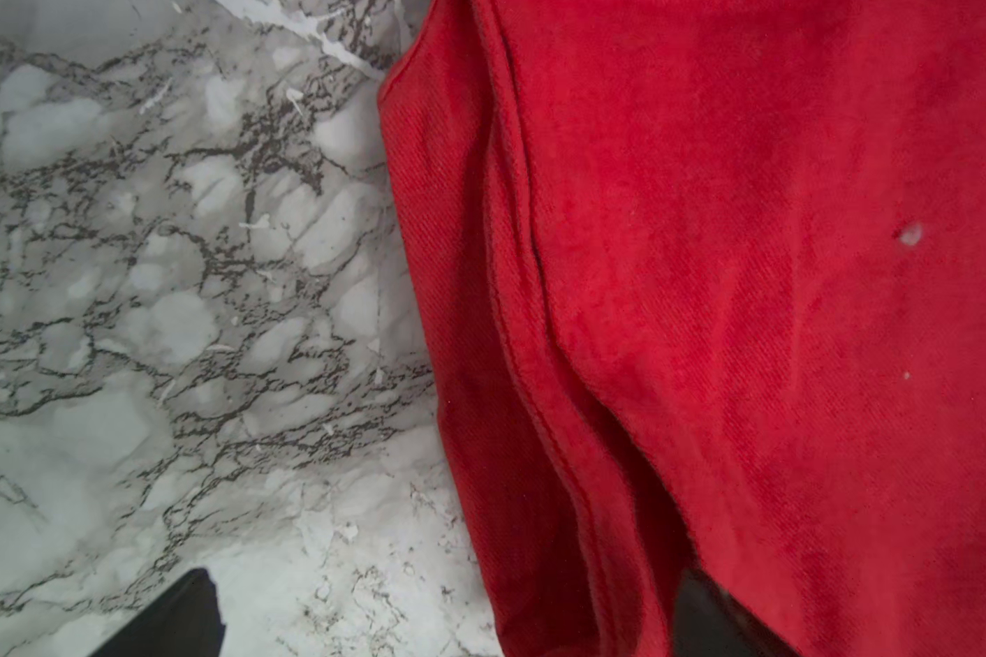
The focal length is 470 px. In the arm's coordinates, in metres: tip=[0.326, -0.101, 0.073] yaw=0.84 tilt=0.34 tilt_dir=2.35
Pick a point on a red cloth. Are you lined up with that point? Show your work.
Red cloth: pixel (698, 98)
Where the gripper would land: (432, 456)
Offset right in the picture ≈ 0.074 m
Offset up in the picture ≈ 0.104 m
Picture right, in the arm's axes = (cos(yaw), sin(yaw)) = (cos(0.84), sin(0.84)) = (0.667, 0.745)
Picture up, in the arm's axes = (-sin(yaw), cos(yaw)) = (-0.745, 0.667)
Move = offset right × picture right + offset up × picture up = 0.074 × (0.667, 0.745) + 0.104 × (-0.745, 0.667) = (-0.028, 0.124) m
Goal = tip + move = (0.326, -0.101) + (-0.028, 0.124) = (0.298, 0.023) m
Distance to move = √((-0.028)² + 0.124²) = 0.127 m
Lined up (within 0.02 m)? 0.127 ≥ 0.02, so no
